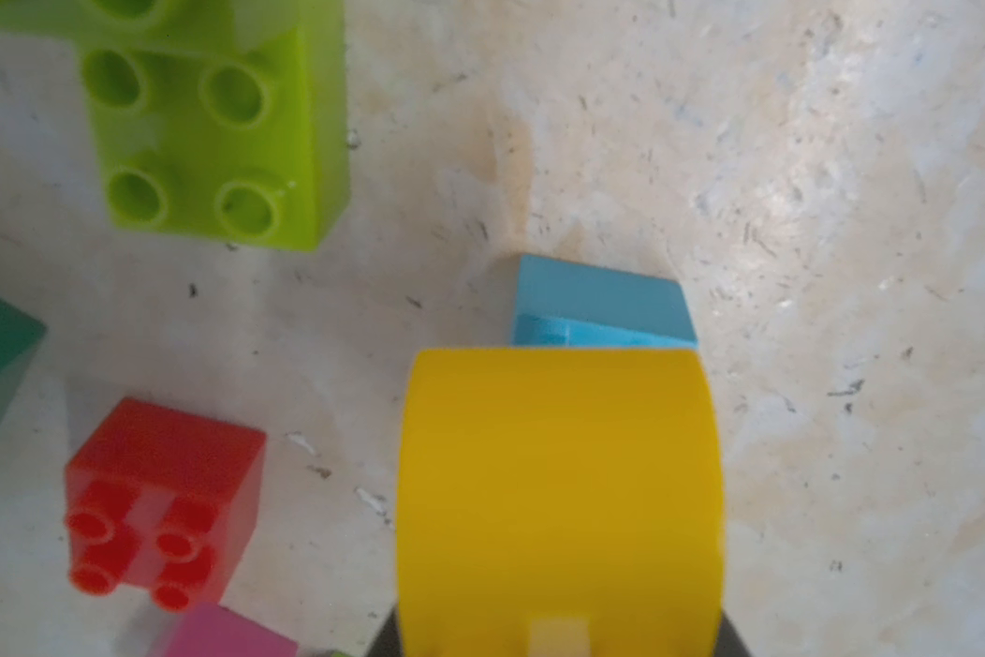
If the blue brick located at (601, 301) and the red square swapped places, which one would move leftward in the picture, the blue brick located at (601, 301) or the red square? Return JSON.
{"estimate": "the blue brick"}
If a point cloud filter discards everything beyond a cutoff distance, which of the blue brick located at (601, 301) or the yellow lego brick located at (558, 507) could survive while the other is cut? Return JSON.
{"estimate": "the yellow lego brick"}
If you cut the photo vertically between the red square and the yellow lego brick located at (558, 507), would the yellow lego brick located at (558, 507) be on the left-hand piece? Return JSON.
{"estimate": "no"}
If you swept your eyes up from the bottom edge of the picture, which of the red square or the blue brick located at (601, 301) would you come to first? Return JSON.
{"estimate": "the red square"}
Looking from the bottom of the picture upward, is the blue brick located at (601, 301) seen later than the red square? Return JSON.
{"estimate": "yes"}
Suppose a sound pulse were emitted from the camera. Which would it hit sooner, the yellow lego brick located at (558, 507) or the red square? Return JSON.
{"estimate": "the yellow lego brick"}
